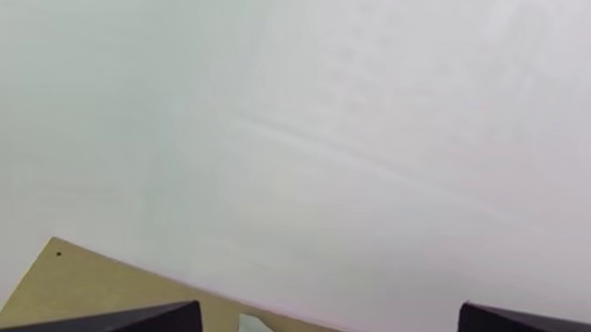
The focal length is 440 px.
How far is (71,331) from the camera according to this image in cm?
6.2

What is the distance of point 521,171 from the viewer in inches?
18.63

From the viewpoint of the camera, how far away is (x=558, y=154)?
461mm

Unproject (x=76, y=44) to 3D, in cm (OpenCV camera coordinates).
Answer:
(-24.1, -13.6, 42.0)

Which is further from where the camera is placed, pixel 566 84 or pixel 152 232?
pixel 152 232

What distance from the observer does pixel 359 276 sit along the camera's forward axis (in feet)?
1.790

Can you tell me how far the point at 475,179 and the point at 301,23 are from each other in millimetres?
267

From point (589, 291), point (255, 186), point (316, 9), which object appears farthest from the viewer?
point (589, 291)

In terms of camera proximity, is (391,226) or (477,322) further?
(391,226)

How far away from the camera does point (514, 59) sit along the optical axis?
1.360 ft

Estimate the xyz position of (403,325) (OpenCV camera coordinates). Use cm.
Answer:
(15.4, 22.9, 58.5)

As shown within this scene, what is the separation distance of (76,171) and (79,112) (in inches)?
3.09

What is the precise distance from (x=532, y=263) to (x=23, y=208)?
0.714m

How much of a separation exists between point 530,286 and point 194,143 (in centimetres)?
50.3

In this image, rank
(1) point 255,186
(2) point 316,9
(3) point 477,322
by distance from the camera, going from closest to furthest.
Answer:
(3) point 477,322 → (2) point 316,9 → (1) point 255,186

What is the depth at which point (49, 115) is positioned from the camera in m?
0.457

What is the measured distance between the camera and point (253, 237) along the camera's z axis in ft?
1.713

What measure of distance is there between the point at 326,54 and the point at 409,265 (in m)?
0.290

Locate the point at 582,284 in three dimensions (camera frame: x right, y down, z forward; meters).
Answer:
(0.449, 0.181, 0.556)

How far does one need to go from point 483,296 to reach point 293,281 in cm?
27.4

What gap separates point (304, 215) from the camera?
0.507m

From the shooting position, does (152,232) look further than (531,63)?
Yes

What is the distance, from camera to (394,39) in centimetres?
41.5
